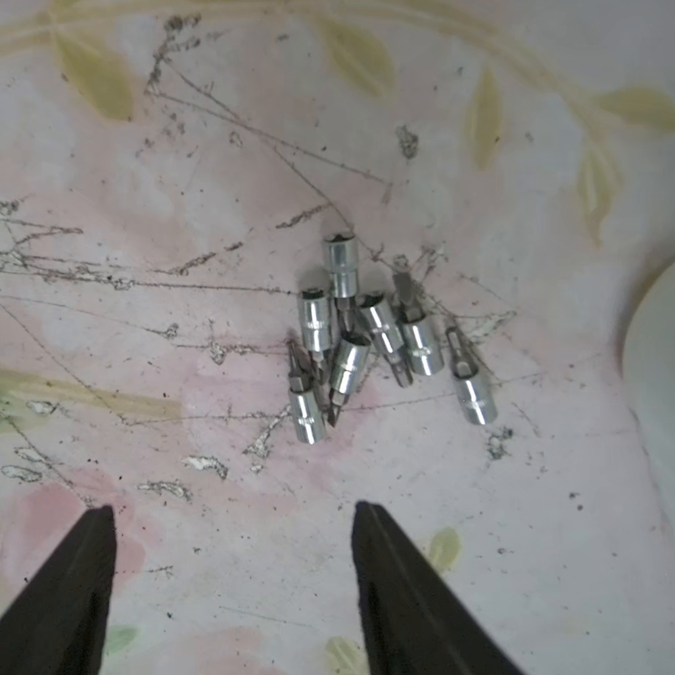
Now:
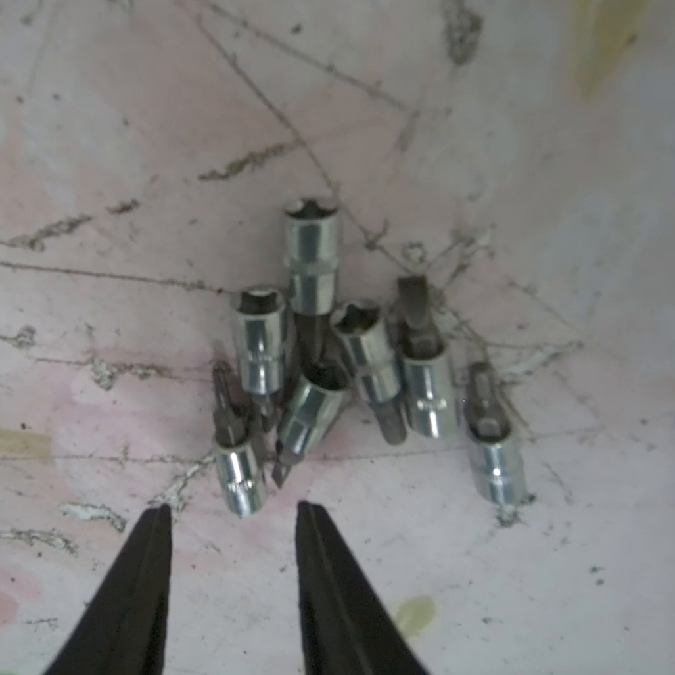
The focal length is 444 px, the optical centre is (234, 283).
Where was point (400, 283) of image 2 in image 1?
[394, 278]
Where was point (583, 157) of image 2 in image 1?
[487, 199]
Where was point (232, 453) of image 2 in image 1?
[300, 396]
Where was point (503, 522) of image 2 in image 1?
[494, 454]
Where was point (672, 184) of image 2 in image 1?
[541, 210]
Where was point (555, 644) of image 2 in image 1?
[560, 574]
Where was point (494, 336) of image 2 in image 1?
[459, 311]
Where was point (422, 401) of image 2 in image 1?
[416, 351]
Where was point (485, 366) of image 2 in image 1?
[455, 329]
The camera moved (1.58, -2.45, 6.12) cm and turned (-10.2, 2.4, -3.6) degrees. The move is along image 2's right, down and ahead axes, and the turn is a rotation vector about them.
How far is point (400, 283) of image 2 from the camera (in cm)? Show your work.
In image 1: (394, 278)
Lens distortion: small
Without the rotation = (394, 278) rotated by (10.2, -2.4, 3.6) degrees = (378, 208)
Disparity in y = 208 − 283 = -75 px
Pixels from centre = 208 − 283 = -75 px
Depth = (focal length × move down − pixels from centre × move ahead) / disparity = (444 × (-2.45) − (-75) × 6.12) / (-75) = (-1087.8 − (-459)) / (-75) = -628.8 / (-75) = 8.4 cm
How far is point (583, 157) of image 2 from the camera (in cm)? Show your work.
In image 1: (487, 199)
Lens distortion: small, but non-square pixels can throw off triangulation
Estimated depth ≈ 7.8 cm
